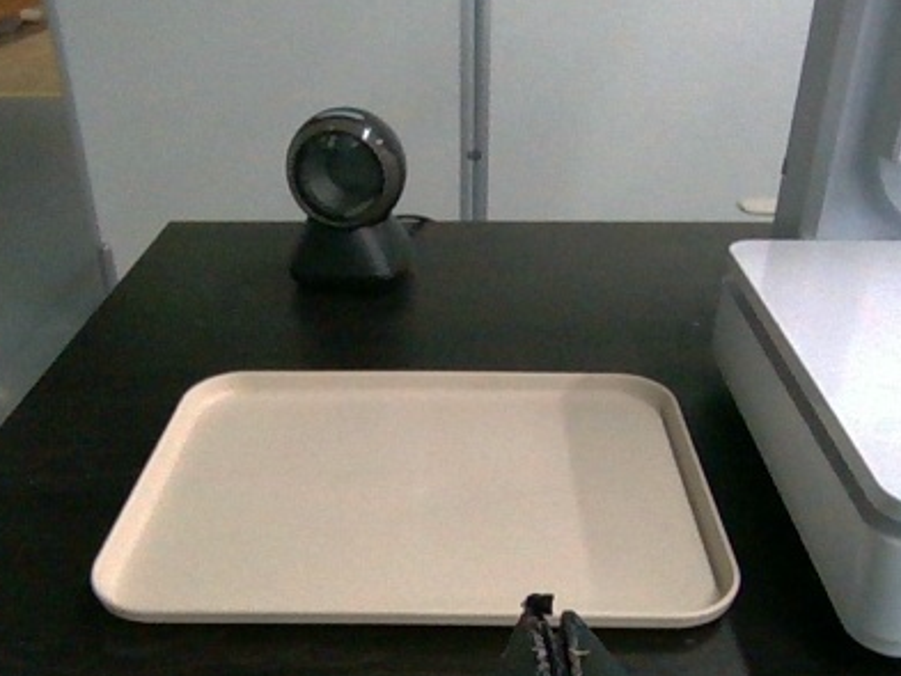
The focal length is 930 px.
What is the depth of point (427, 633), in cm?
41.5
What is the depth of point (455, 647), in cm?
40.7
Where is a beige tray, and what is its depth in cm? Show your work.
Position in the image: (400, 493)
Edge pixels: (132, 495), (712, 501)
Size in pixels = √((712 − 132)² + (501 − 495)²) = 580 px
Physical size ≈ 30.0 cm
Depth = focal length × physical size ÷ size in pixels = 930 × 30.0 ÷ 580 = 48.1 cm
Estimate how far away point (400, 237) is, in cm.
75.3
